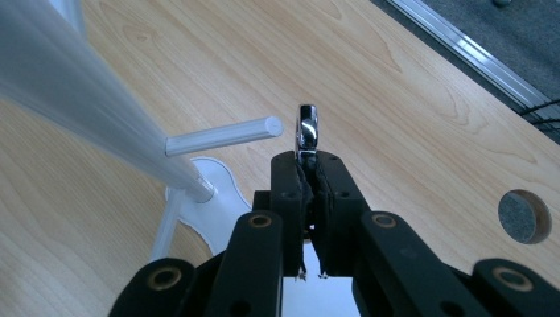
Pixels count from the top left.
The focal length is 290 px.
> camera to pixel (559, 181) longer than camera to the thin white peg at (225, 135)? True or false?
True.
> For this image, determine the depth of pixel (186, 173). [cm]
15.5 cm or so.
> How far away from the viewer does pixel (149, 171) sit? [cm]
It's about 12.7 cm away.
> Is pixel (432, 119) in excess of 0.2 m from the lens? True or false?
True.
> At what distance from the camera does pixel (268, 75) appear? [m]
Roughly 0.284 m from the viewpoint.
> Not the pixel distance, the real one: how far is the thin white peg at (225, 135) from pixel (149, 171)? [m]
Around 0.048 m.
